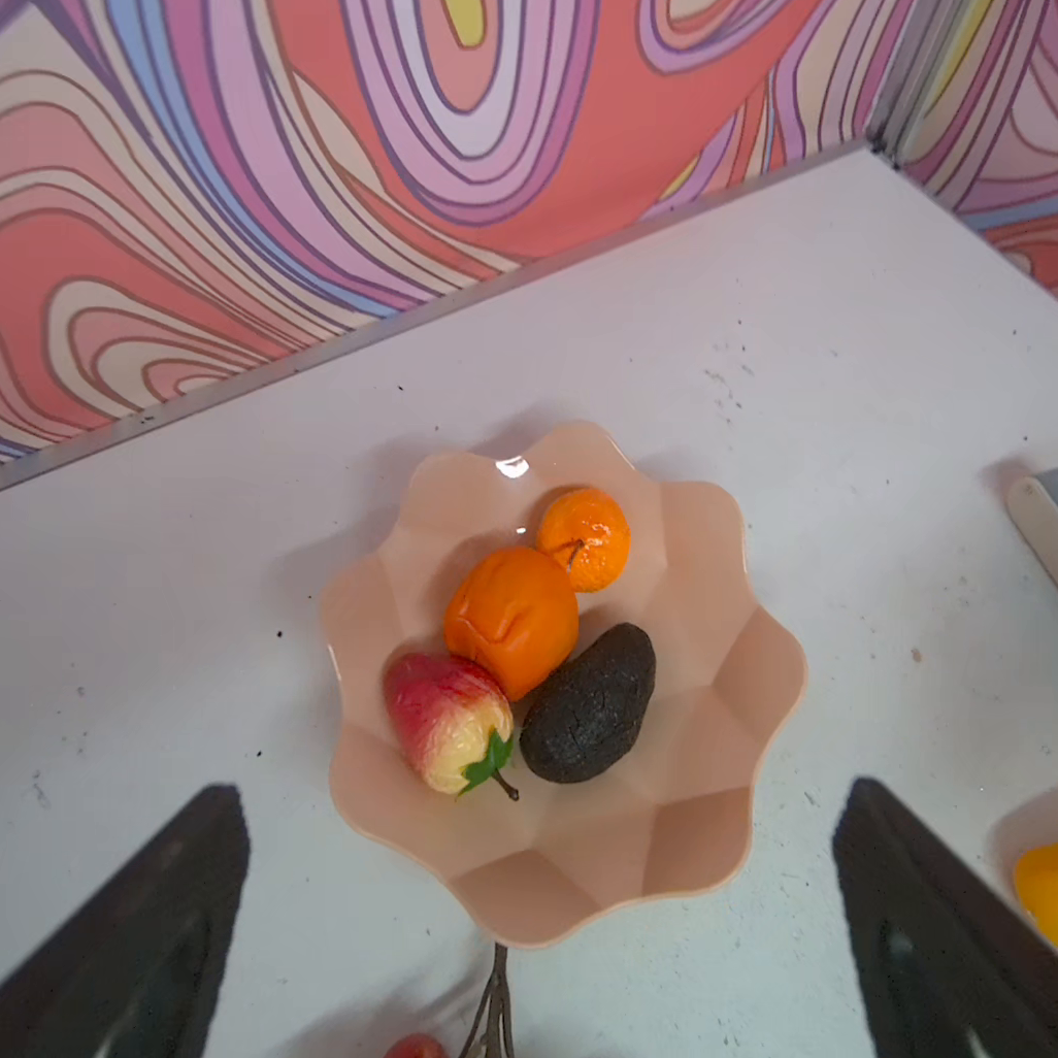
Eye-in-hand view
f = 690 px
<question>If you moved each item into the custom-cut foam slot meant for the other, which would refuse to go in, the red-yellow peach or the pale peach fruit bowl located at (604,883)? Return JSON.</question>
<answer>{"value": "the pale peach fruit bowl"}</answer>
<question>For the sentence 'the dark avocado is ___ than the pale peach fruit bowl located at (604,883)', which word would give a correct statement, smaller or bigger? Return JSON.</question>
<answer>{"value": "smaller"}</answer>
